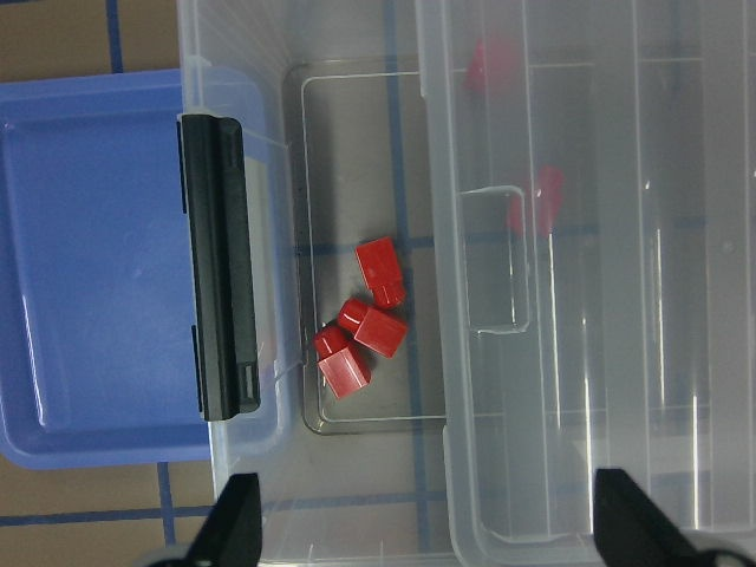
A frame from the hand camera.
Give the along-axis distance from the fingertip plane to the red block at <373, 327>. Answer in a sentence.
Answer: Only counting the approach direction, the red block at <373, 327> is forward of the fingertip plane by 29.7 cm.
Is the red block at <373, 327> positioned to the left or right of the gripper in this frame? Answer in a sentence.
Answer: From the hand's current position, the red block at <373, 327> is to the left.
